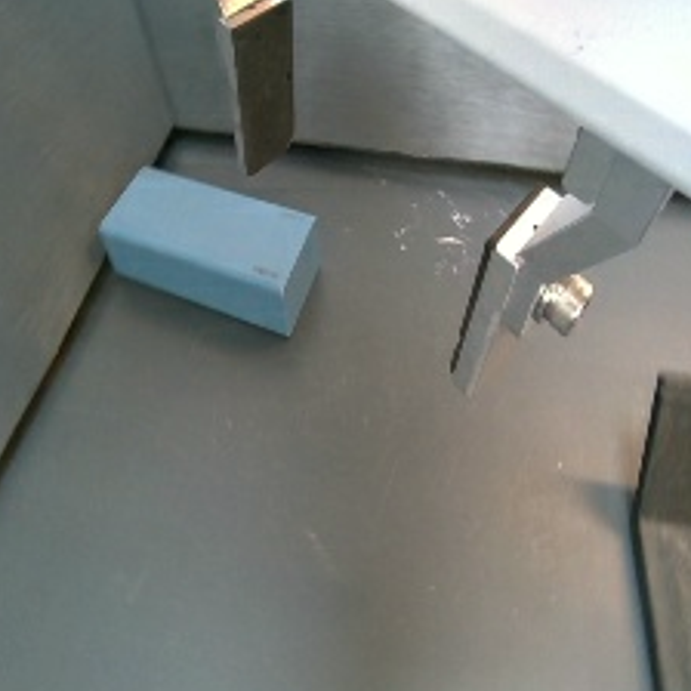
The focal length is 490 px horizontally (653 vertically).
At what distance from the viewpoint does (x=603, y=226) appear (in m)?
0.095

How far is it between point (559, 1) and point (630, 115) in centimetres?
1.5

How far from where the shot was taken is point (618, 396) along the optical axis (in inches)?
8.39

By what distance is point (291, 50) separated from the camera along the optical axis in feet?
0.535

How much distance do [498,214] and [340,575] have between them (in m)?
0.172

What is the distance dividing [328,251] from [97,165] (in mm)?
130

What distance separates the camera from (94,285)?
24.7cm

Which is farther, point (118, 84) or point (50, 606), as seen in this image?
point (118, 84)

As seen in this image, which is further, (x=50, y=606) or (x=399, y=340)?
(x=399, y=340)

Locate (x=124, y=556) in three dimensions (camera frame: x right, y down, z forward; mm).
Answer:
(-84, 61, 181)

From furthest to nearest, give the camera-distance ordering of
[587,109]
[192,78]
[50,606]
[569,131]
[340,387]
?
[192,78], [569,131], [340,387], [50,606], [587,109]

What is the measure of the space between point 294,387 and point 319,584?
2.64 inches

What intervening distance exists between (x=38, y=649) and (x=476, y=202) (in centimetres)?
25.5

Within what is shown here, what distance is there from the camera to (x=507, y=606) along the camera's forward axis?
17.3 cm

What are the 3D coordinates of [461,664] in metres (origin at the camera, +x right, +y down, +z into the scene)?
(0.039, 0.081, 0.164)

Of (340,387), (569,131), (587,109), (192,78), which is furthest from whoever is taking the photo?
(192,78)

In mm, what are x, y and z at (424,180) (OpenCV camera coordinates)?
(46, -73, 284)

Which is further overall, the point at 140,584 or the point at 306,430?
the point at 306,430

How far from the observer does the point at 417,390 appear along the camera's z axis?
215 mm

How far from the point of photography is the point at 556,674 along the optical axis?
0.534ft

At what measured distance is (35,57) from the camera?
238mm

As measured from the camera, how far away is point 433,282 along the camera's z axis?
246mm

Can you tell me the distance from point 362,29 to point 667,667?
10.35 inches
